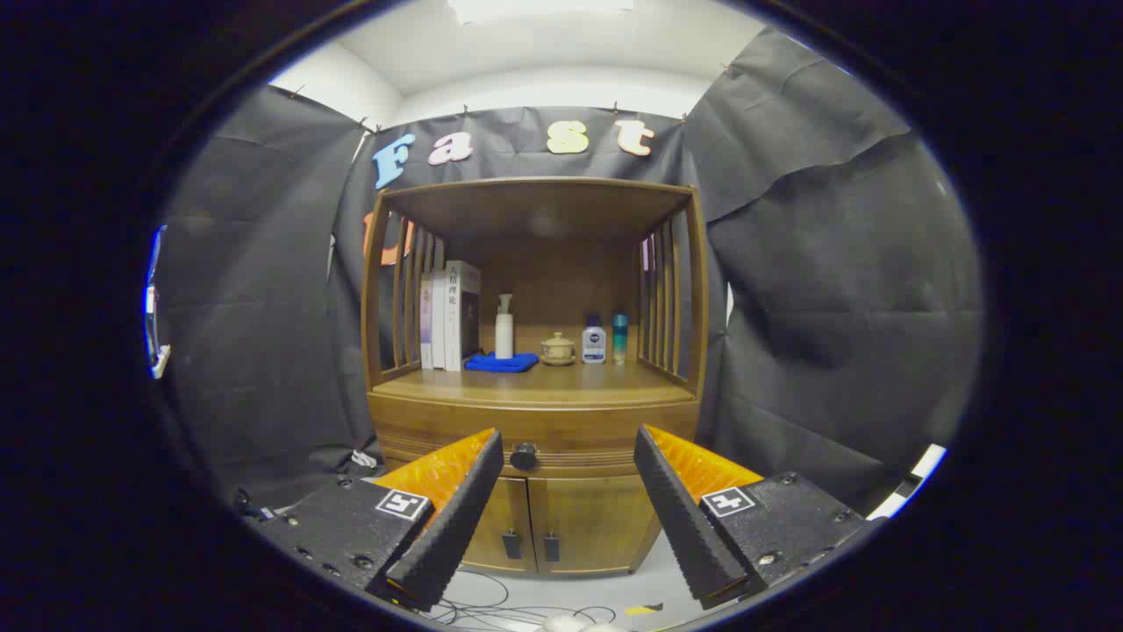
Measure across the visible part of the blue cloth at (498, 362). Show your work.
Actual size: about 16.4 cm
Opposite edges: (466, 362), (536, 362)
Size in pixels = 536 - 466 = 70 px
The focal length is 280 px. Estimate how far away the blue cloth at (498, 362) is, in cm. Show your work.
Distance = focal length * actual size / size in pixels = 280 * 16.4 / 70 = 65.6 cm
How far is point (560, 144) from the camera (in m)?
0.760
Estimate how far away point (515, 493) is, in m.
0.368
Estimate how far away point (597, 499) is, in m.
0.373
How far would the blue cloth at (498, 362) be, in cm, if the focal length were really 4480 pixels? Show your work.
Distance = focal length * actual size / size in pixels = 4480 * 16.4 / 70 = 1049.6 cm
